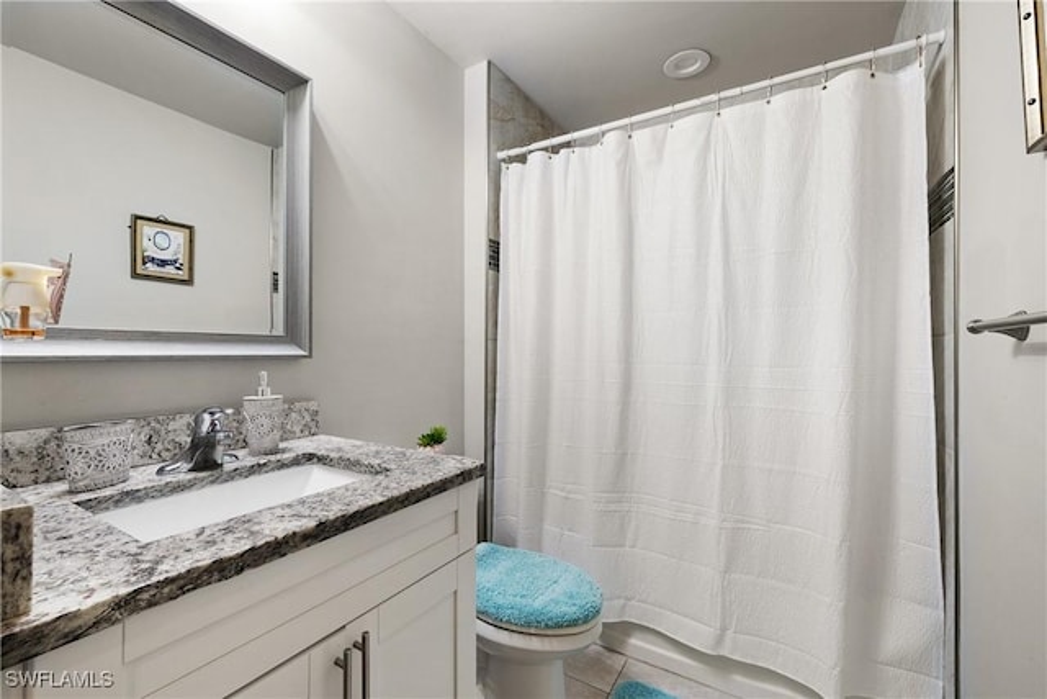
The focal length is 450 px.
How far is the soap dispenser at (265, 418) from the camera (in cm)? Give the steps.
Edges: (262, 370), (262, 455)
True size ≈ 19.2 cm
Apparent size = 455 − 370 = 85 px
Distance = focal length × true size / apparent size = 450 × 19.2 / 85 = 101.6 cm
